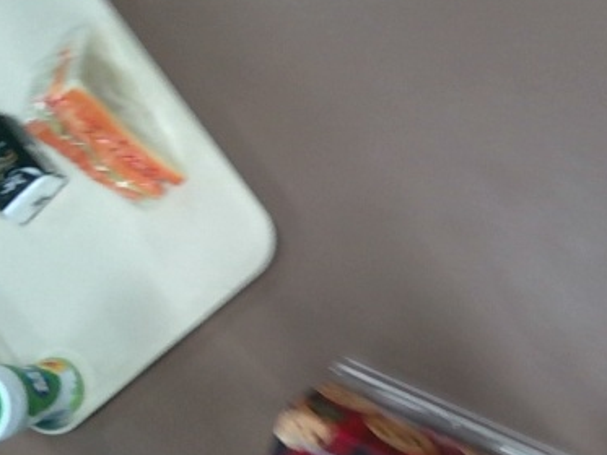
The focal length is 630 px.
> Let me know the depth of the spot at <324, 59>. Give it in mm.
497 millimetres
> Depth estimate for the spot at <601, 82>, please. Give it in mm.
433 millimetres
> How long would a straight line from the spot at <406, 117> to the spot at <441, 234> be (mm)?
92 millimetres
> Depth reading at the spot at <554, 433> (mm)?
417 millimetres
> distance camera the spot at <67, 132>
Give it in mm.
466 millimetres
